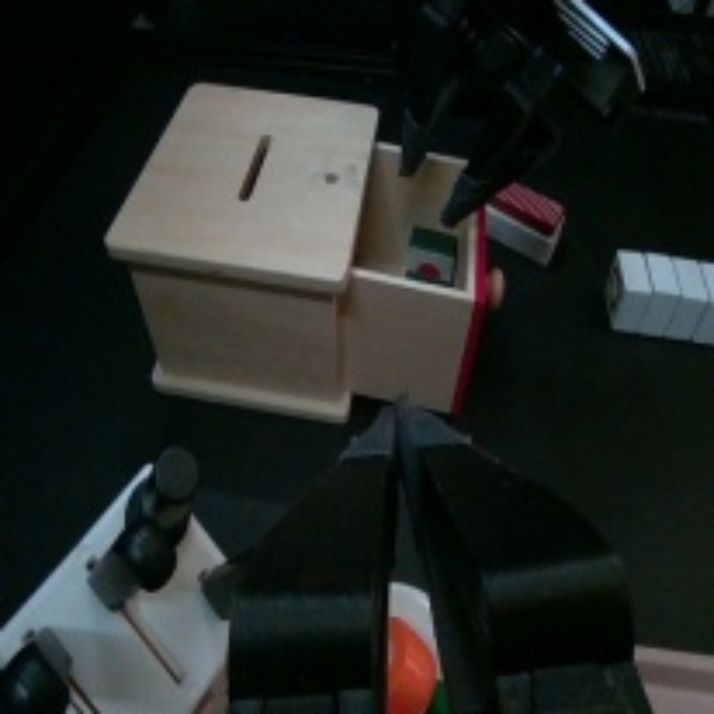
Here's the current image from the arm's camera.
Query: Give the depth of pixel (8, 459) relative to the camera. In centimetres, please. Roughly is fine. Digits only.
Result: 38
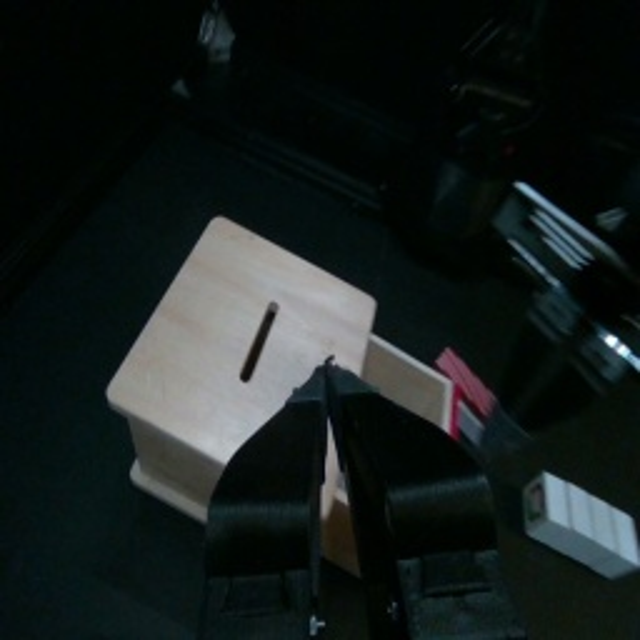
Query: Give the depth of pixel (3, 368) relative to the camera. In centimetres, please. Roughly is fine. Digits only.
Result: 34
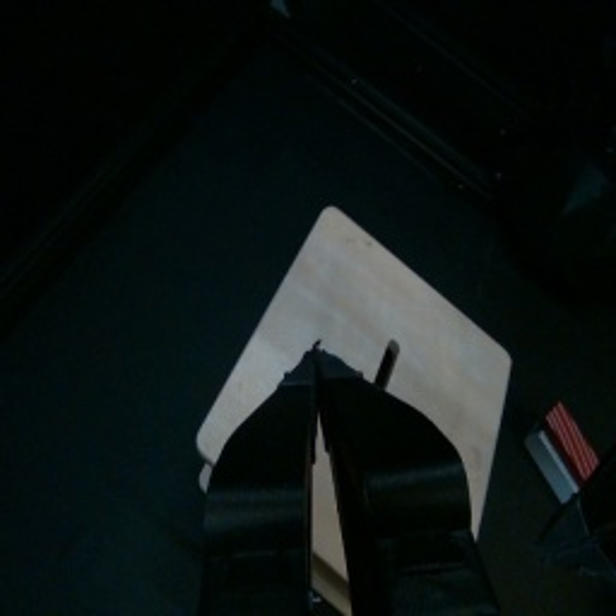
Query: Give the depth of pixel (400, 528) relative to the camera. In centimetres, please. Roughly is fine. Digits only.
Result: 7
